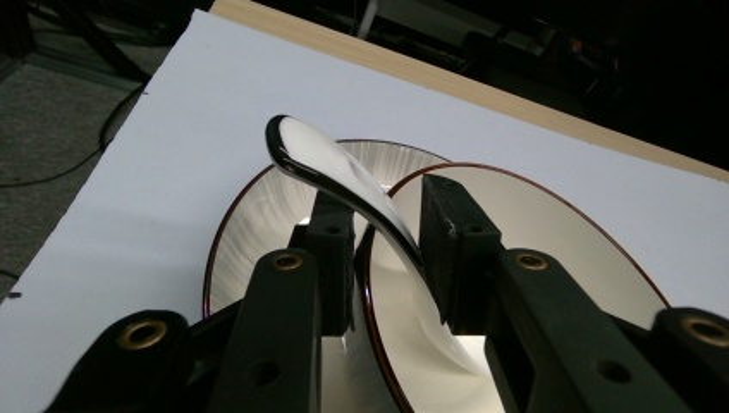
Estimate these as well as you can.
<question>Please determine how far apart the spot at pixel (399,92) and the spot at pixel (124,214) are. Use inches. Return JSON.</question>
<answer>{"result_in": 8.7}</answer>
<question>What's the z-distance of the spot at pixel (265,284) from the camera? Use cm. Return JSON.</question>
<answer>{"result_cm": 6.6}</answer>
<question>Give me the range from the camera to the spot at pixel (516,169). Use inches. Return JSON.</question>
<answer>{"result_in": 11.4}</answer>
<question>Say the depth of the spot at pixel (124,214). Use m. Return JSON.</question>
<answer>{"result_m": 0.155}</answer>
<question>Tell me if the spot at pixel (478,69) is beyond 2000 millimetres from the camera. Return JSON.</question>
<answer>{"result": false}</answer>
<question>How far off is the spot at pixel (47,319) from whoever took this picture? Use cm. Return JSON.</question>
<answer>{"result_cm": 12.2}</answer>
